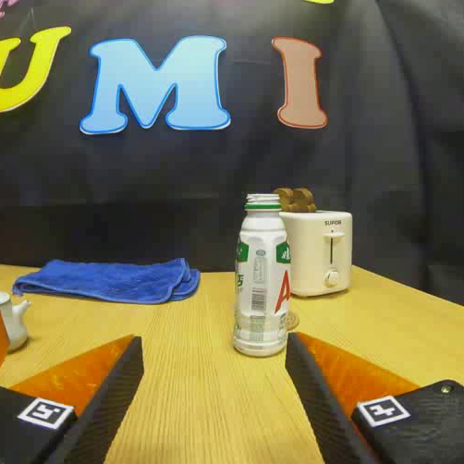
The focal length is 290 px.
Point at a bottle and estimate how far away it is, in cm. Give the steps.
Pixel: (262, 275)
Opposite edges: (236, 273), (288, 276)
Size in pixels = sqrt((288 - 236)**2 + (276 - 273)**2) = 52 px
True size ~ 5.7 cm
Depth = focal length * true size / size in pixels = 290 * 5.7 / 52 = 31.8 cm
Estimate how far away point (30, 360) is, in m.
0.25
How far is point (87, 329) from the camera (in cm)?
35.7
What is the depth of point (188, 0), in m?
0.64
